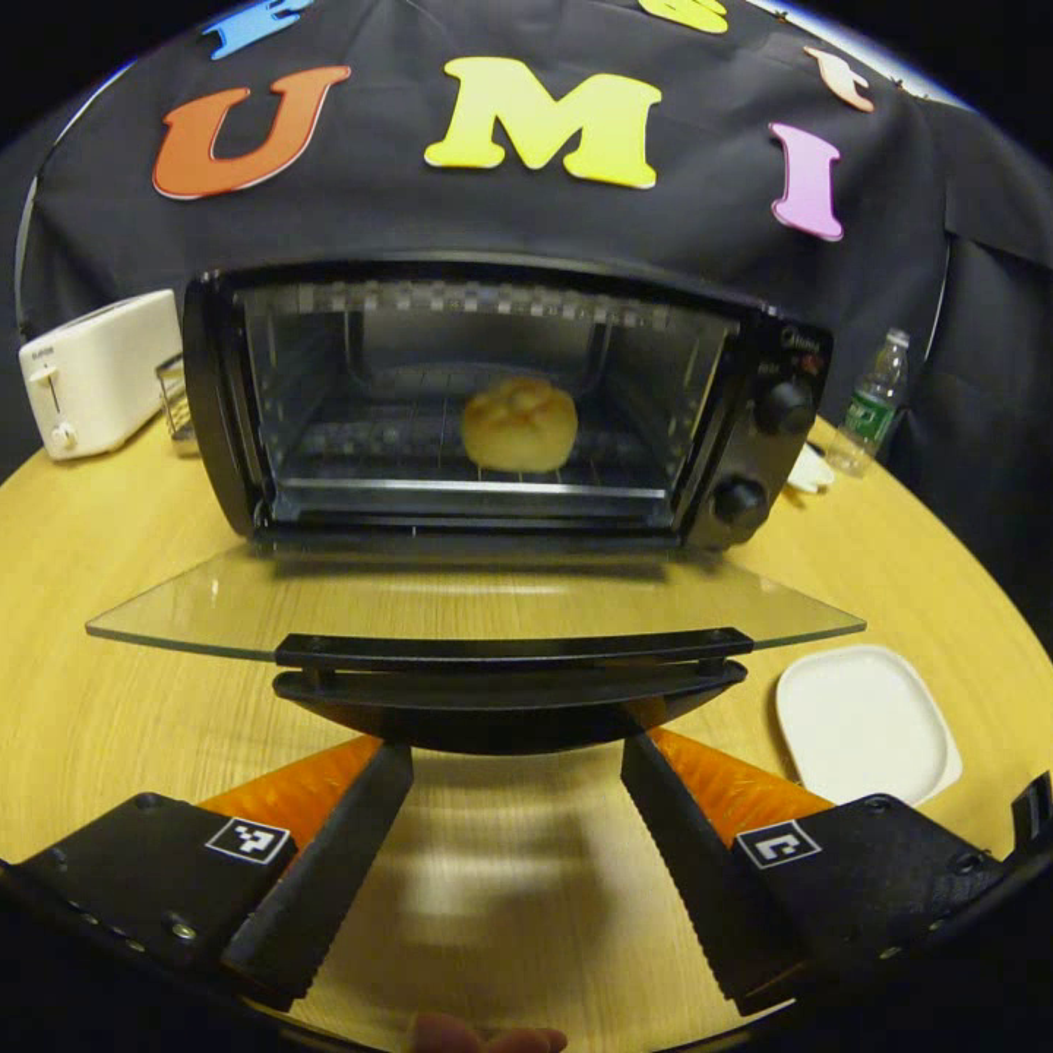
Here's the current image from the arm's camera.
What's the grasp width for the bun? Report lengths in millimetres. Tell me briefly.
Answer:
Approximately 70 mm.
